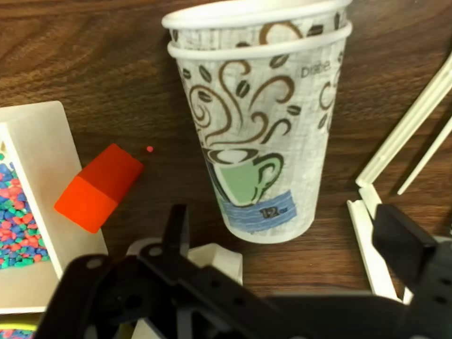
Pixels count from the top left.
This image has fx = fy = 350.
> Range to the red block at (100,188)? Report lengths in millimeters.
I'd estimate 198 mm.
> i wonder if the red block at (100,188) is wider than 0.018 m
Yes
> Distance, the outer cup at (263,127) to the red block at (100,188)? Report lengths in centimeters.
It comes to 10.2 cm.
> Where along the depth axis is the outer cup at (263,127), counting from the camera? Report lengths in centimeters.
I'd say 15.7 cm.
